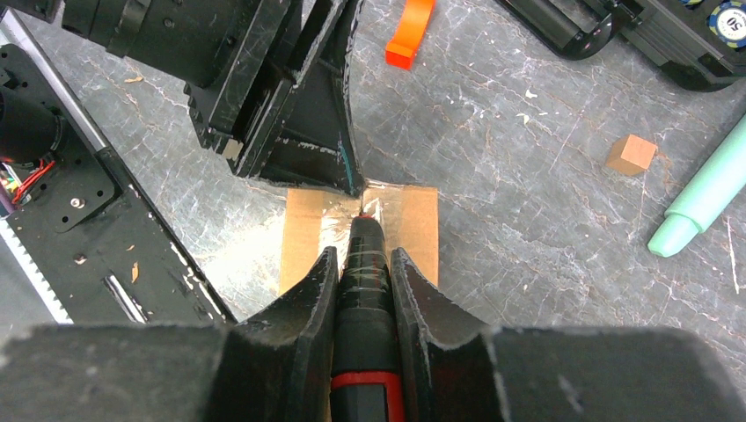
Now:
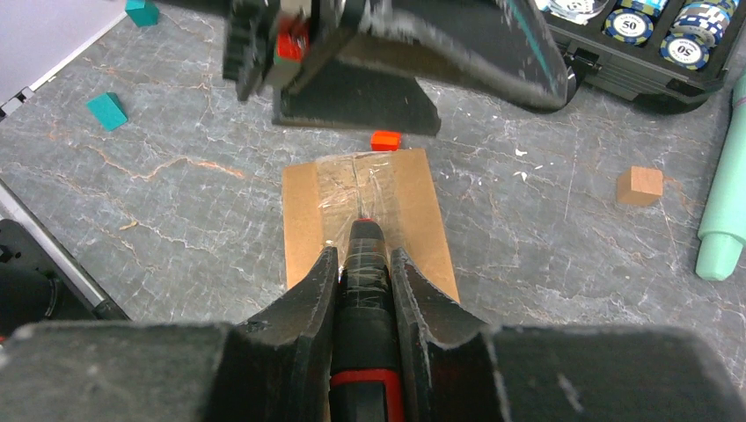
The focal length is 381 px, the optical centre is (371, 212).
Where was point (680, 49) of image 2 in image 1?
[730, 21]
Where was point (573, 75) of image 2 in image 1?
[610, 23]
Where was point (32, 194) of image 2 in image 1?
[38, 23]
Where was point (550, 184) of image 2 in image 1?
[548, 133]
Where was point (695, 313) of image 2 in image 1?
[631, 278]
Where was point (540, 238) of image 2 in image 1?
[521, 182]
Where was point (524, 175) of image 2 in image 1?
[527, 118]
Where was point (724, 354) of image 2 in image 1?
[640, 316]
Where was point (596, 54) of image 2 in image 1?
[642, 5]
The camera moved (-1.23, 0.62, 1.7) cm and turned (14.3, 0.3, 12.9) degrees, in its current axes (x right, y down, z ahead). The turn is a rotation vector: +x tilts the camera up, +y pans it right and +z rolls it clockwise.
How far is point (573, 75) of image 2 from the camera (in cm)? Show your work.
Match in image 1: (610, 23)
Lens distortion: small
With the camera's turn undone = (610, 23) rotated by (-14.3, -0.3, -12.9) degrees = (551, 88)
Parallax in x = 551 - 573 = -22 px
Pixels from centre = 551 - 371 = 180 px
Depth = (focal length × move right - pixels from centre × move ahead) / parallax = (381 × (-1.23) - 180 × 1.7) / (-22) = (-468.63 - 306) / (-22) = -774.63 / (-22) = 35.2 cm
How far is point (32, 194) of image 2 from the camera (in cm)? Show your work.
Match in image 1: (38, 23)
Lens distortion: small
With the camera's turn undone = (38, 23) rotated by (-14.3, -0.3, -12.9) degrees = (34, 201)
Parallax in y = 201 - 194 = 7 px, too small to triangulate
Depth ≈ 40.2 cm
